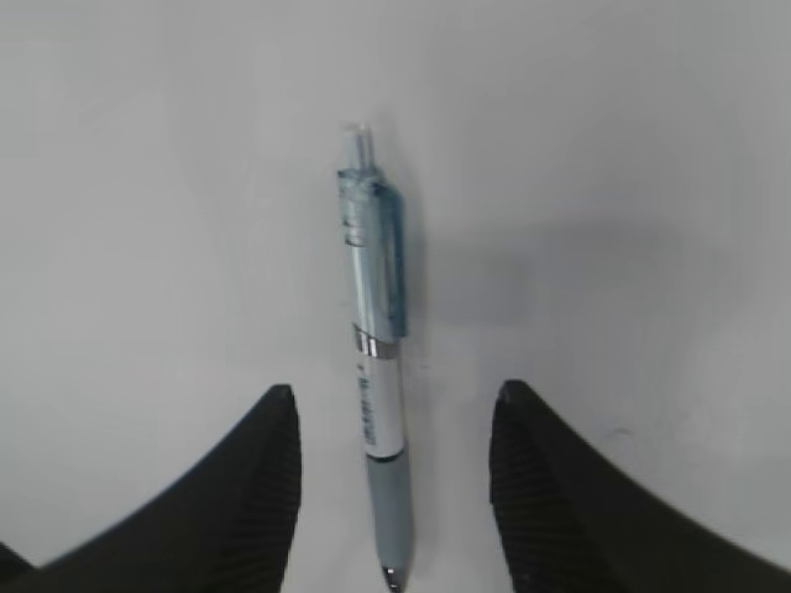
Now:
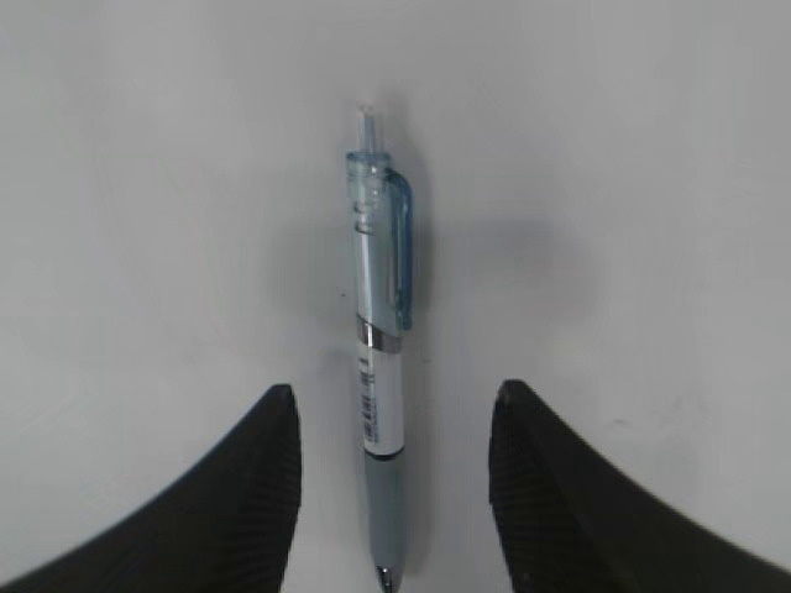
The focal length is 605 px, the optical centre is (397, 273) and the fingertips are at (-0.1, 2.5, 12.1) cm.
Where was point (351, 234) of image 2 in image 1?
[343, 246]
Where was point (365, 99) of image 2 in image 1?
[355, 117]
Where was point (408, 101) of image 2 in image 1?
[397, 117]
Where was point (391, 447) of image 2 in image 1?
[390, 450]
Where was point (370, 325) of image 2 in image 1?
[364, 333]
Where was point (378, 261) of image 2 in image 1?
[370, 272]
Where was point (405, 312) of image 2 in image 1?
[400, 320]
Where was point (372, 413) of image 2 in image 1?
[369, 416]
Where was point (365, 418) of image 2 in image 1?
[363, 421]
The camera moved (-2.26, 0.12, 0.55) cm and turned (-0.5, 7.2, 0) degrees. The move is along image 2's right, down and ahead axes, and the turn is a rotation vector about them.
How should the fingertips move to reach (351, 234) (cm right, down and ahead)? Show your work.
Same point in image 1: (343, 246)
Lens distortion: small
Without the rotation = (343, 246) rotated by (0.5, -7.2, 0) degrees = (265, 240)
Parallax in x = 265 - 351 = -86 px
Pixels from centre = 265 - 397 = -132 px
Depth = (focal length × move right - pixels from centre × move ahead) / parallax = (605 × (-2.26) - (-132) × 0.55) / (-86) = (-1367.3 - (-72.6)) / (-86) = -1294.7 / (-86) = 15.1 cm
Right of the camera = (x - centre x) × depth / focal length = (351 - 397) × 15.1 / 605 = -1.1 cm
Down from the camera = (y - centre y) × depth / focal length = (234 - 273) × 15.1 / 605 = -1.0 cm
From the fingertips = (right, down, depth) - fingertips = (-1.1, -1.0, 15.1) - (-0.1, 2.5, 12.1) = (-1.0, -3.5, 3.0) cm
Between the fingers? no
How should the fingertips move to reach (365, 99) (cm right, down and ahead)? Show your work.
Same point in image 1: (355, 117)
Lens distortion: small
Without the rotation = (355, 117) rotated by (0.5, -7.2, 0) degrees = (277, 109)
Parallax in x = 277 - 365 = -88 px
Pixels from centre = 277 - 397 = -120 px
Depth = (focal length × move right - pixels from centre × move ahead) / parallax = (605 × (-2.26) - (-120) × 0.55) / (-88) = (-1367.3 - (-66)) / (-88) = -1301.3 / (-88) = 14.8 cm
Right of the camera = (x - centre x) × depth / focal length = (365 - 397) × 14.8 / 605 = -0.8 cm
Down from the camera = (y - centre y) × depth / focal length = (99 - 273) × 14.8 / 605 = -4.3 cm
From the fingertips = (right, down, depth) - fingertips = (-0.8, -4.3, 14.8) - (-0.1, 2.5, 12.1) = (-0.7, -6.8, 2.7) cm
Between the fingers? no
